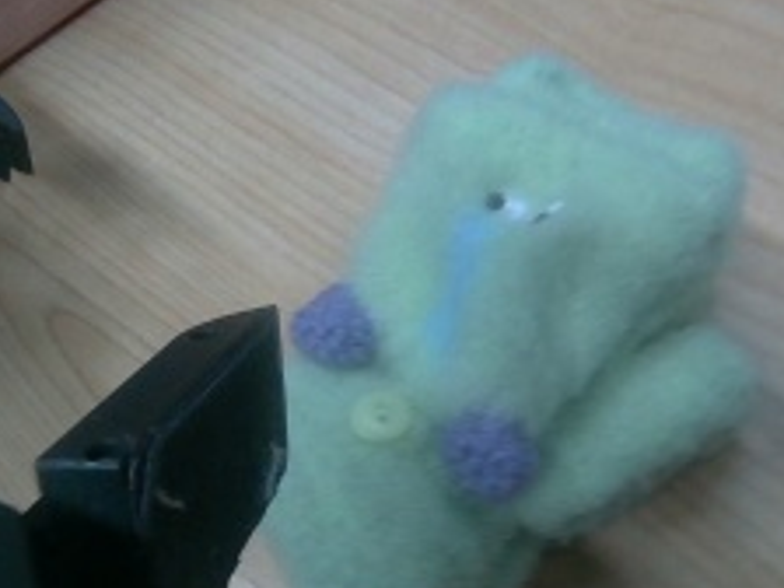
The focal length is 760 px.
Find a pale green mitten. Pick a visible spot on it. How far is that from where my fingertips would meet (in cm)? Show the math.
Where the fingertips would meet: at (556, 365), depth ≈ 11.2 cm
Pale green mitten: at (516, 376), depth ≈ 13.0 cm
Ahead = object depth − fingertip depth = 13.0 − 11.2 = 1.8 cm
Right of the fingertips ≈ -0.5 cm
Down from the fingertips ≈ 0.3 cm
Straight-line distance = √(ahead² + right² + down²) = √(1.8² + (-0.5)² + 0.3²) = 1.9 cm
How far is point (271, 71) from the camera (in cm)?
23.1
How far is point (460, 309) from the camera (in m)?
0.134
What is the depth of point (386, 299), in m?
0.145
